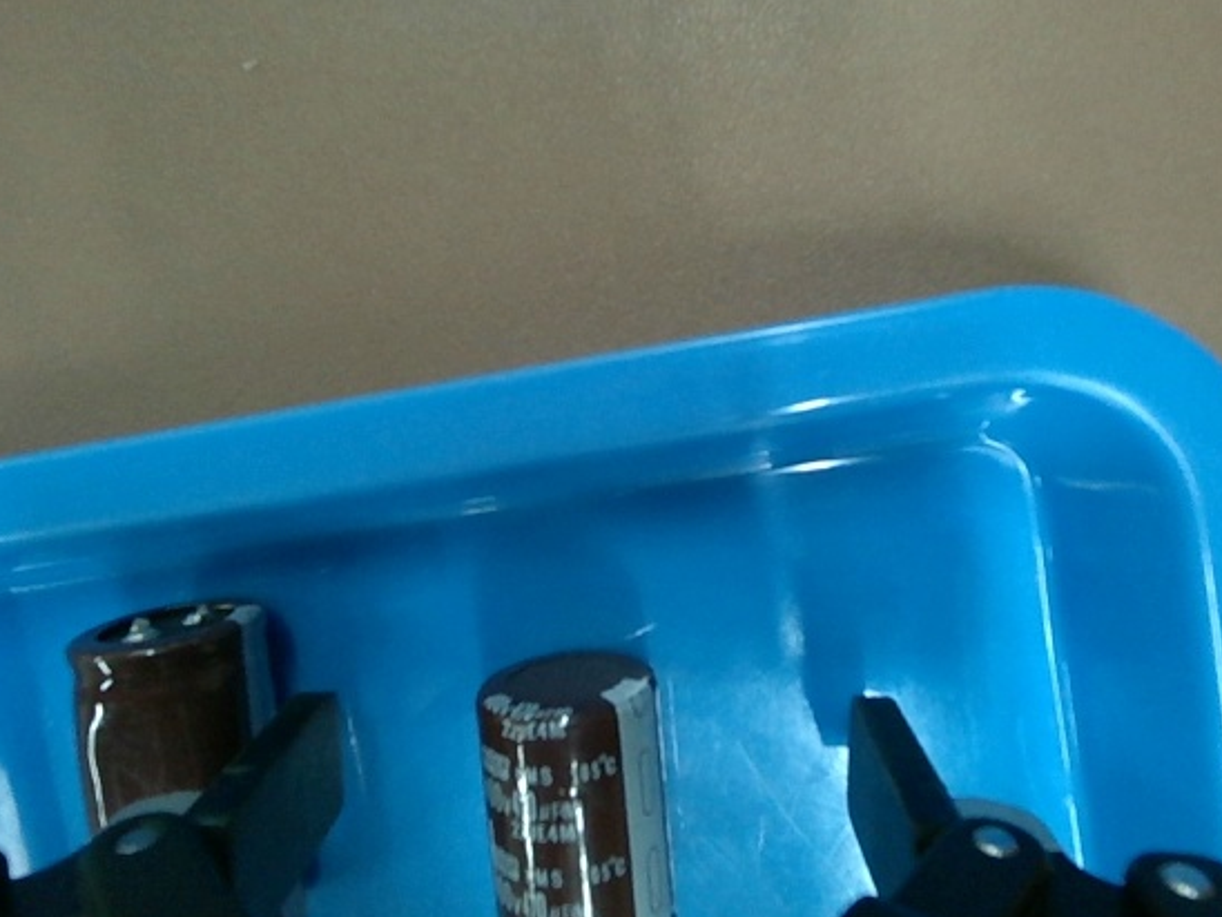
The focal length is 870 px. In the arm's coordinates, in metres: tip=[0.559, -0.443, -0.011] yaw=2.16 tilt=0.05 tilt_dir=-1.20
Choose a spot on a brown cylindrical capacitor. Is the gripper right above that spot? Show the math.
Brown cylindrical capacitor: at (565, 719)
Where the gripper would land: (595, 742)
Error right in the picture ~ 0.001 m
Error up in the picture ~ 0.019 m
Picture right, in the arm's axes = (cos(yaw), sin(yaw)) = (cos(2.16), sin(2.16)) = (-0.556, 0.831)
Picture up, in the arm's axes = (-sin(yaw), cos(yaw)) = (-0.831, -0.556)
Move = error right * picture right + error up * picture up = 0.001 * (-0.556, 0.831) + 0.019 * (-0.831, -0.556) = (-0.016, -0.010) m
New position = tip + move = (0.559, -0.443) + (-0.016, -0.010) = (0.543, -0.453) m
Distance to move = sqrt((-0.016)**2 + (-0.010)**2) = 0.019 m
Lined up (within 0.02 m)? 0.019 < 0.02, so yes
